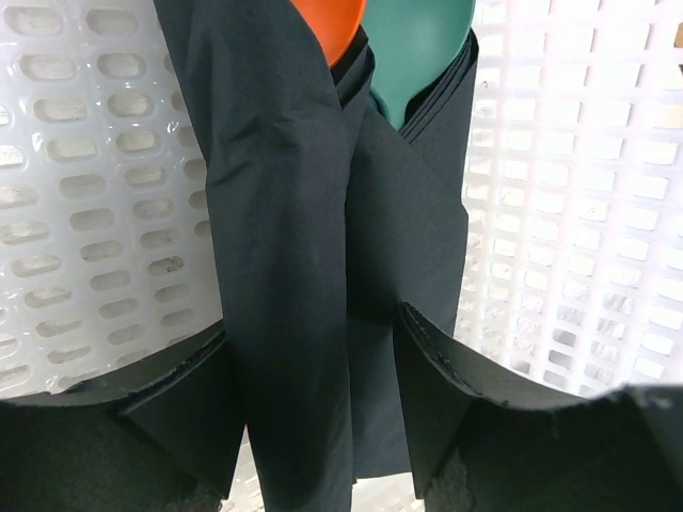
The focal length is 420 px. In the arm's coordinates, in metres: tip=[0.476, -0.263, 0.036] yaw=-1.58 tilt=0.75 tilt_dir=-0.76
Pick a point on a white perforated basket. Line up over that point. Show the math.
White perforated basket: at (97, 213)
Going straight down, the gripper lands at: (325, 309)
Offset right in the picture ≈ -0.063 m
Offset up in the picture ≈ 0.041 m
Picture right, in the arm's axes = (cos(yaw), sin(yaw)) = (cos(-1.58), sin(-1.58)) = (-0.009, -1.000)
Picture up, in the arm's axes = (-sin(yaw), cos(yaw)) = (1.000, -0.009)
Move = offset right · picture right + offset up · picture up = -0.063 · (-0.009, -1.000) + 0.041 · (1.000, -0.009) = (0.042, 0.063) m
New position = tip + move = (0.476, -0.263) + (0.042, 0.063) = (0.518, -0.200) m
Length of the move = √(0.042² + 0.063²) = 0.076 m
Lined up before the move (within 0.02 m)? 0.076 ≥ 0.02, so no
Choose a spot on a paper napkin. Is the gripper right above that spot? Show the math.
Paper napkin: at (283, 213)
Going straight down, the gripper lands at: (325, 309)
Offset right in the picture ≈ -0.030 m
Offset up in the picture ≈ 0.048 m
Picture right, in the arm's axes = (cos(yaw), sin(yaw)) = (cos(-1.58), sin(-1.58)) = (-0.009, -1.000)
Picture up, in the arm's axes = (-sin(yaw), cos(yaw)) = (1.000, -0.009)
Move = offset right · picture right + offset up · picture up = -0.030 · (-0.009, -1.000) + 0.048 · (1.000, -0.009) = (0.048, 0.030) m
New position = tip + move = (0.476, -0.263) + (0.048, 0.030) = (0.524, -0.233) m
Length of the move = √(0.048² + 0.030²) = 0.057 m
Lined up (within 0.02 m)? 0.057 ≥ 0.02, so no
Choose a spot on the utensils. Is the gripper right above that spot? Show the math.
Utensils: at (333, 24)
Going straight down, the gripper lands at: (325, 309)
Offset right in the picture ≈ -0.017 m
Offset up in the picture ≈ 0.084 m
Picture right, in the arm's axes = (cos(yaw), sin(yaw)) = (cos(-1.58), sin(-1.58)) = (-0.009, -1.000)
Picture up, in the arm's axes = (-sin(yaw), cos(yaw)) = (1.000, -0.009)
Move = offset right · picture right + offset up · picture up = -0.017 · (-0.009, -1.000) + 0.084 · (1.000, -0.009) = (0.084, 0.016) m
New position = tip + move = (0.476, -0.263) + (0.084, 0.016) = (0.560, -0.247) m
Length of the move = √(0.084² + 0.016²) = 0.086 m
Lined up (within 0.02 m)? 0.086 ≥ 0.02, so no
